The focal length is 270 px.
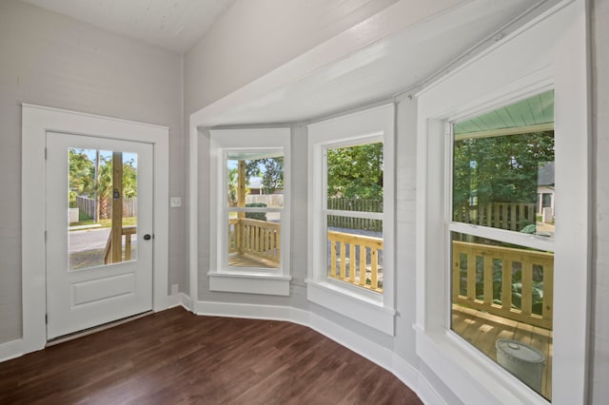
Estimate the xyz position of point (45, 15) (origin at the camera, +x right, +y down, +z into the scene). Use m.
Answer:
(-2.31, -1.67, 2.37)

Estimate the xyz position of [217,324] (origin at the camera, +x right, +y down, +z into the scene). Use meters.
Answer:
(-0.92, 1.29, 2.79)

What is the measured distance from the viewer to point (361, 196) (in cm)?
243

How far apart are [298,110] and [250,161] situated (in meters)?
0.92

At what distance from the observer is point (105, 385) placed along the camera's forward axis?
1903mm

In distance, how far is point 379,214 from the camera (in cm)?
227

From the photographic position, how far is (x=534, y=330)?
4.12 feet

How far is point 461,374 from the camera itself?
144 cm

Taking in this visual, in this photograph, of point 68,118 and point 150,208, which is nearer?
point 68,118

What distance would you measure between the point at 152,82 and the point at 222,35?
1060 millimetres

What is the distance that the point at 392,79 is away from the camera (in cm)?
174

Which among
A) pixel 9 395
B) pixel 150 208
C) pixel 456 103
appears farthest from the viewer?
pixel 150 208

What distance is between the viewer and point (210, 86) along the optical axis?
2758 millimetres

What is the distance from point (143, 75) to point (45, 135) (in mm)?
1119

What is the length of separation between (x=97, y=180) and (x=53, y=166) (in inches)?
13.2

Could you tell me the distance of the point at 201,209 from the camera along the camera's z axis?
3.07 m

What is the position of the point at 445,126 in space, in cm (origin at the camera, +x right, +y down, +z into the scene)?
(92, -50, 174)

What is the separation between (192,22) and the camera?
104 inches

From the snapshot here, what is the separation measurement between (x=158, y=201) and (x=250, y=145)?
1259 millimetres

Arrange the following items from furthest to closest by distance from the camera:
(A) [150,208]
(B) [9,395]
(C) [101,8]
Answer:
(A) [150,208]
(C) [101,8]
(B) [9,395]

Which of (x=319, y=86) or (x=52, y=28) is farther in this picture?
(x=52, y=28)

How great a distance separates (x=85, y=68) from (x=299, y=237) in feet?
8.75

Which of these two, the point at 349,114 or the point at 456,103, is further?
the point at 349,114
